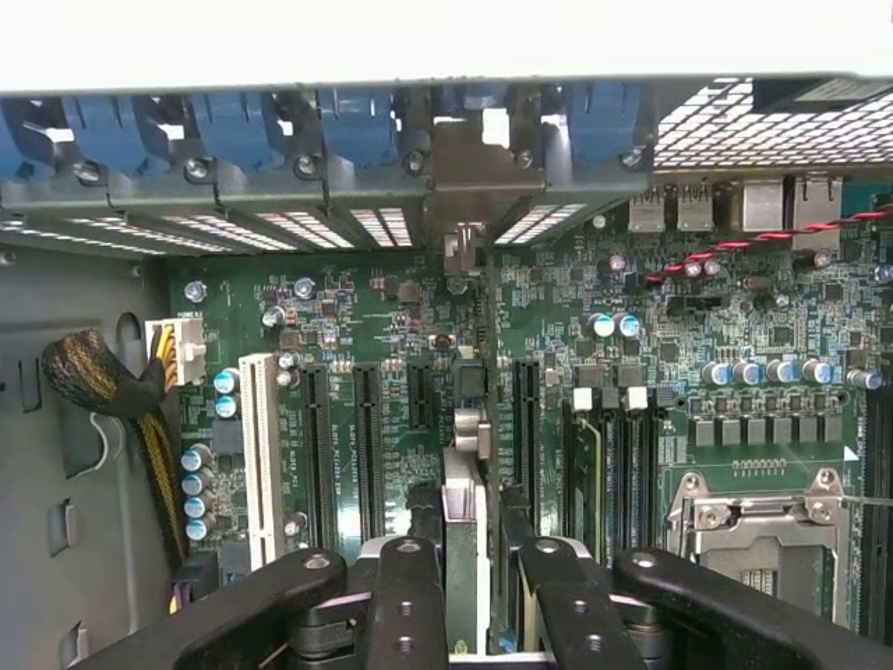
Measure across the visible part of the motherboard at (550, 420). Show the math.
True size ≈ 27.6 cm
Endpoints: (182, 415), (871, 425)
Size in pixels = √((871 − 182)² + (425 − 415)²) = 689 px
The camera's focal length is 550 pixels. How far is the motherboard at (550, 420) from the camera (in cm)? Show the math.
Distance from the camera = focal length × true size / size in pixels = 550 × 27.6 / 689 = 22.0 cm
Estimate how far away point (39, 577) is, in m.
0.148
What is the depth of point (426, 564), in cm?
10.2
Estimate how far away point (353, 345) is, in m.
0.213
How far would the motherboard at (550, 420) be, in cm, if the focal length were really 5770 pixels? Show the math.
Distance from the camera = focal length × true size / size in pixels = 5770 × 27.6 / 689 = 231.1 cm
